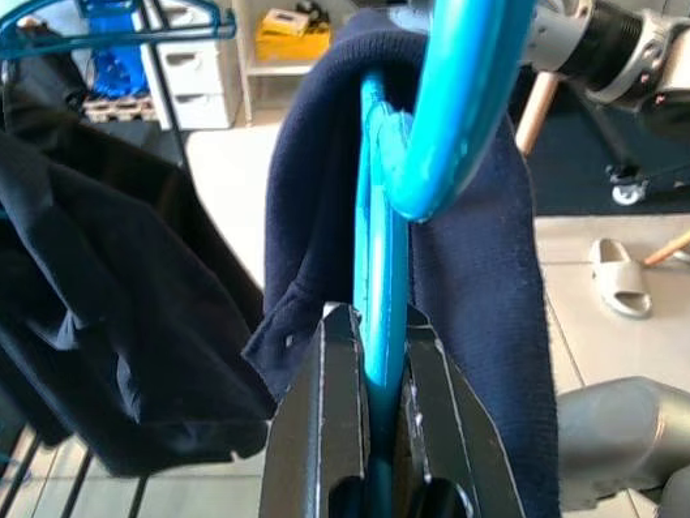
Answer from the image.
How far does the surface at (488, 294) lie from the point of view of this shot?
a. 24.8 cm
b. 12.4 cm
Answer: b. 12.4 cm
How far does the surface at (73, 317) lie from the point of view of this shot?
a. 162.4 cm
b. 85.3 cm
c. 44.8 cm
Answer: c. 44.8 cm
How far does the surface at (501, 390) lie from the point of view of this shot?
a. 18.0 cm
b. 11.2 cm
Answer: b. 11.2 cm
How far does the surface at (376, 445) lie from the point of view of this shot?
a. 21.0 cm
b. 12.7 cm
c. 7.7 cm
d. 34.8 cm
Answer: c. 7.7 cm
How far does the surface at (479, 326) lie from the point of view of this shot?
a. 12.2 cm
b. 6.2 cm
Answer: a. 12.2 cm
